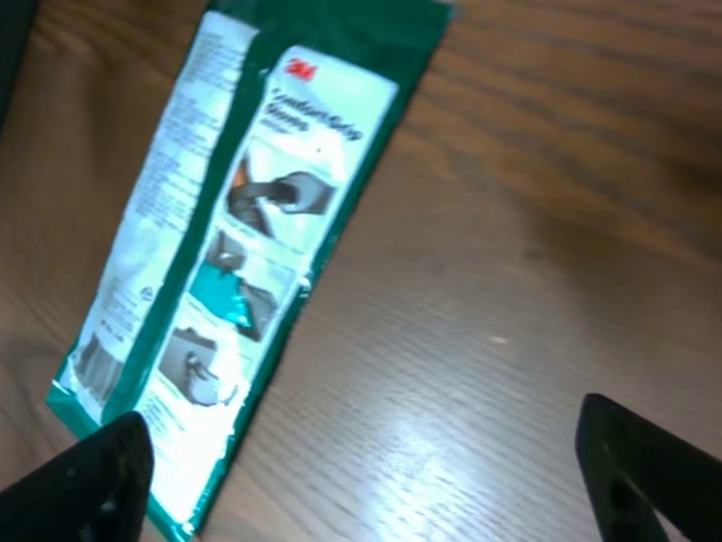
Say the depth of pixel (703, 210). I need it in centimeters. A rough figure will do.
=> 17 cm
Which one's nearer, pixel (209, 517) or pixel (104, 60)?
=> Pixel (209, 517)
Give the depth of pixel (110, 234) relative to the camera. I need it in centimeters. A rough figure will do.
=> 30 cm
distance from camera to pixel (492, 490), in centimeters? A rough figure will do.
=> 19 cm
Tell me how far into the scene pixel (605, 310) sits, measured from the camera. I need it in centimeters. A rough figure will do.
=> 18 cm
